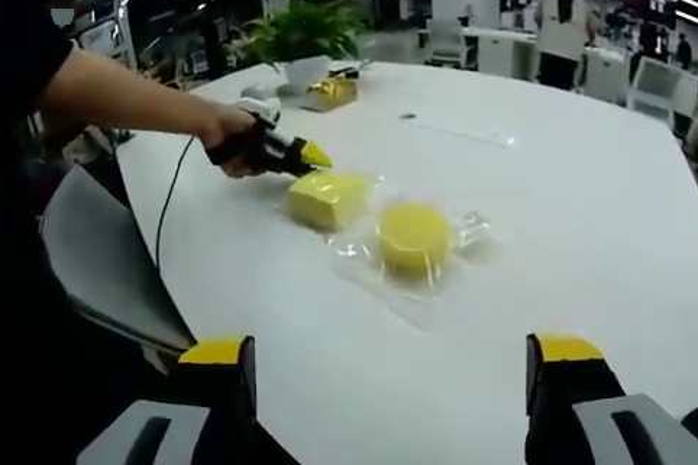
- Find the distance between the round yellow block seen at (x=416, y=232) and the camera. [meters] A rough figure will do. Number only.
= 0.31
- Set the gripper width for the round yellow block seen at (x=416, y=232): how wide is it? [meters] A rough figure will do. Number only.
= 0.08
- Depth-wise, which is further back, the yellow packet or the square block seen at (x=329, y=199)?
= yellow packet
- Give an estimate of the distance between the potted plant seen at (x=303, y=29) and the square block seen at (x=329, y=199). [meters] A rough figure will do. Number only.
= 0.68
